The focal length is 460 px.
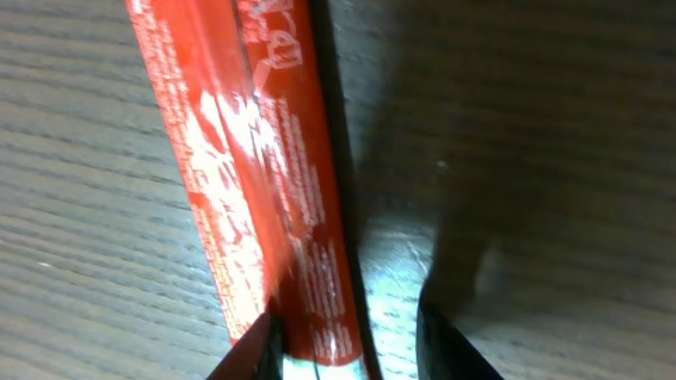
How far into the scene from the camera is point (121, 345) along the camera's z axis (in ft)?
0.390

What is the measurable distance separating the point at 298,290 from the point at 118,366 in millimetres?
66

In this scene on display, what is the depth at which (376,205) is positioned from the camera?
88mm

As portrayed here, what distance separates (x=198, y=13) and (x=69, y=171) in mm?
52

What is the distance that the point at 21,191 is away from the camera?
0.105 metres

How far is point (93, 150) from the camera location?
0.316 ft

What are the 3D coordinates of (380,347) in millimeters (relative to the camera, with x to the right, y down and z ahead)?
(10, 35, 102)

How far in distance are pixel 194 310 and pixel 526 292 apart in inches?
2.92

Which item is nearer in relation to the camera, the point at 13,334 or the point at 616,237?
the point at 616,237

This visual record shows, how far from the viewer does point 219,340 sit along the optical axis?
11.1 cm

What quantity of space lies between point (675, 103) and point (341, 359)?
3.06 inches

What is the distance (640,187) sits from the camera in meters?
0.076

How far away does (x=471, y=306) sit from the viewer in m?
0.093

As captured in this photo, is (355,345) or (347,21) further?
(355,345)

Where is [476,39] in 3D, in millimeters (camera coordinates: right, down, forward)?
(22, -24, 72)

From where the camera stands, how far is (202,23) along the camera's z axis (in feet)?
0.239
